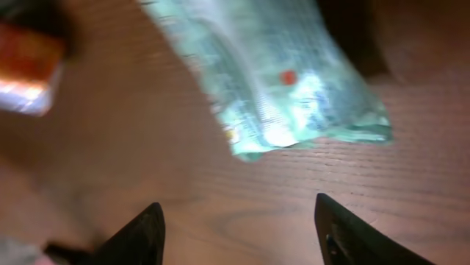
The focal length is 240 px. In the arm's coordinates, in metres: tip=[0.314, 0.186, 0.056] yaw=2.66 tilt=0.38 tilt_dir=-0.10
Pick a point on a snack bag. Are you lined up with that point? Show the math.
Snack bag: pixel (291, 96)
Spot straight below the gripper: (259, 159)
Offset right in the image: about 0.012 m
Offset up in the image: about 0.039 m
Image right, in the arm's axes = (cos(yaw), sin(yaw)) = (cos(2.66), sin(2.66)) = (-0.886, 0.463)
Image up, in the arm's axes = (-sin(yaw), cos(yaw)) = (-0.463, -0.886)
Move = offset right * image right + offset up * image up = 0.012 * (-0.886, 0.463) + 0.039 * (-0.463, -0.886) = (-0.029, -0.029) m
New position = tip + move = (0.314, 0.186) + (-0.029, -0.029) = (0.285, 0.157) m
Length of the move = sqrt((-0.029)^2 + (-0.029)^2) = 0.041 m
Lined up (within 0.02 m)? 0.041 >= 0.02, so no
